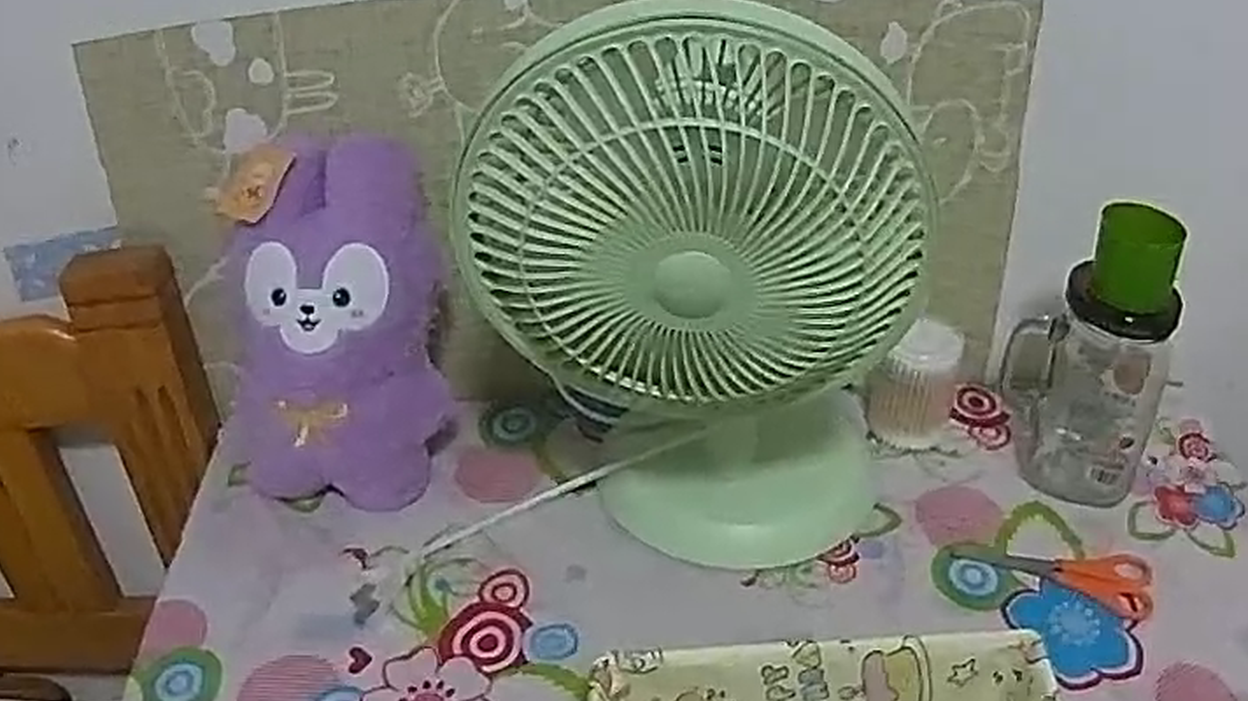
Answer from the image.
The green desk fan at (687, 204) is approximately 21.3 centimetres in width.
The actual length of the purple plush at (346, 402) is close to 21.7 centimetres.
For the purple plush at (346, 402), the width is 11.1 centimetres.
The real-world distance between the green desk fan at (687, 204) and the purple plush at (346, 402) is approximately 28.1 centimetres.
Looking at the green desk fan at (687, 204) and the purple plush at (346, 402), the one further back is the purple plush.
